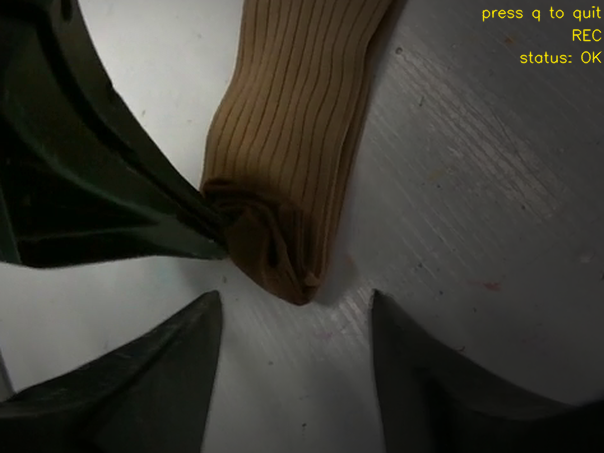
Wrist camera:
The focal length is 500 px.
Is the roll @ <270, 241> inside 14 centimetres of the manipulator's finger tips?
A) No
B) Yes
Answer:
B)
